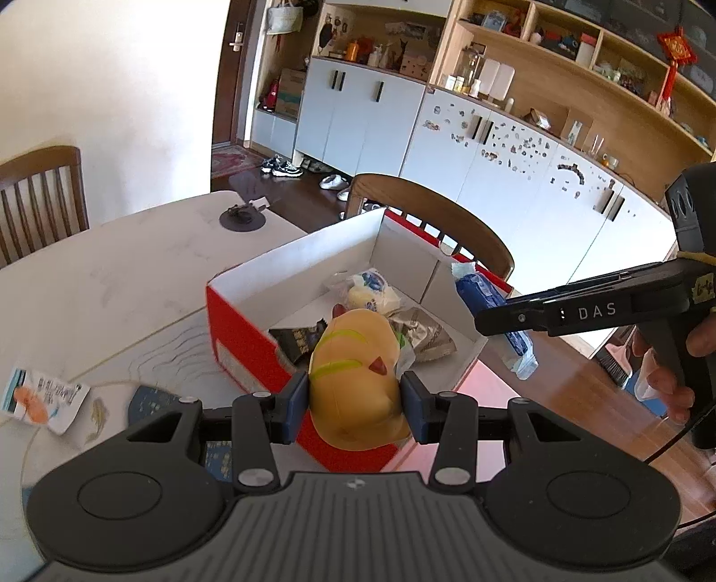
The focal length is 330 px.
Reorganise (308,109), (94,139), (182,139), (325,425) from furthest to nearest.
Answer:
(308,109)
(182,139)
(94,139)
(325,425)

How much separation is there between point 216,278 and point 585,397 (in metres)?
1.903

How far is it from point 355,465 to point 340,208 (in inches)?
86.56

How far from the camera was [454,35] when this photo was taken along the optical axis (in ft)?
4.797

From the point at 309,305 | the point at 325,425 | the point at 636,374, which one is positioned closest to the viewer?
the point at 325,425

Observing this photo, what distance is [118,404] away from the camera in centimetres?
26.5

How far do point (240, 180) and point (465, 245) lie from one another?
2083 millimetres

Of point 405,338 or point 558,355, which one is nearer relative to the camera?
point 405,338

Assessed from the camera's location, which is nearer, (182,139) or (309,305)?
(309,305)

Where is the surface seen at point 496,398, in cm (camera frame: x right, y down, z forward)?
(18.0, 12.5, 38.4)

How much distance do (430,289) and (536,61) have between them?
196.8 cm

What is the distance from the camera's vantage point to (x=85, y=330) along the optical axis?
310 mm

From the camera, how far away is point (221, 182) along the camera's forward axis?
2245 mm

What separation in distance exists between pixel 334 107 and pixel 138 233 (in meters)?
2.090

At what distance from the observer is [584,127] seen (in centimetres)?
136.6

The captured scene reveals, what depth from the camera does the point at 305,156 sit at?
8.411 feet

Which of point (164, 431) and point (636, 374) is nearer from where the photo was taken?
point (164, 431)

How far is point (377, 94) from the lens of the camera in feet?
6.136

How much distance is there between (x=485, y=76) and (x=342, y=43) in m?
1.170

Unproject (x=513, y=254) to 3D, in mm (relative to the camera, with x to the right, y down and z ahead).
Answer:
(921, -261, 1781)

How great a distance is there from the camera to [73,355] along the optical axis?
0.282 metres

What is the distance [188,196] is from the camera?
1234 millimetres

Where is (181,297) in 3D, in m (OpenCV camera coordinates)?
(-0.223, -0.003, 0.391)
